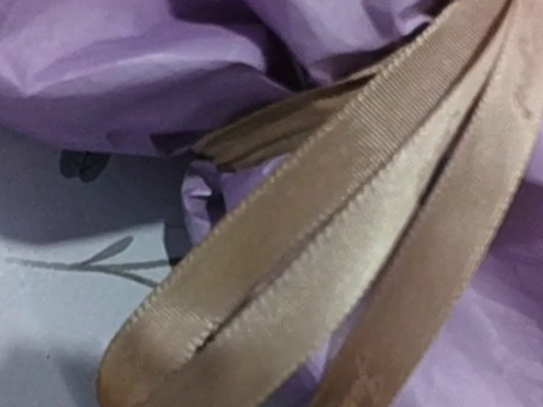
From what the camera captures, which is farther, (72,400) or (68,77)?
(72,400)

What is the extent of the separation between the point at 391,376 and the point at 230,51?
0.047 metres

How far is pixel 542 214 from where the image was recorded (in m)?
0.069

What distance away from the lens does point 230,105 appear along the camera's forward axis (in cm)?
7.3

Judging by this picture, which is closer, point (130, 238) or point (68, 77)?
point (68, 77)

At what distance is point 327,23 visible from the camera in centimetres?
6.1

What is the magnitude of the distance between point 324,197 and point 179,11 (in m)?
0.032

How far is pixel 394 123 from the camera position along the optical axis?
6.2cm

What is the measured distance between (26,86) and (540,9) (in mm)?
72

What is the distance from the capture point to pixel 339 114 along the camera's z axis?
6.3 cm

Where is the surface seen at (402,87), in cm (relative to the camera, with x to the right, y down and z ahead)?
(1.7, -1.5, 6.3)

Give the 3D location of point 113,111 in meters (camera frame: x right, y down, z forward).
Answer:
(-0.021, -0.012, 0.065)

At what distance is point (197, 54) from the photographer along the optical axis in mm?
61

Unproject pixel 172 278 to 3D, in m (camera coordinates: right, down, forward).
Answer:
(-0.012, 0.009, 0.060)

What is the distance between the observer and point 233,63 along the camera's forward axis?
2.47 inches

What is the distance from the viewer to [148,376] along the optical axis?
0.057m

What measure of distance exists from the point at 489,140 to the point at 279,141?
0.099 ft

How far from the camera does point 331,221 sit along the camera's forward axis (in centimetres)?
5.9

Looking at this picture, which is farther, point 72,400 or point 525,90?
point 72,400

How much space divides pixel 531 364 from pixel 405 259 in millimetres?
35
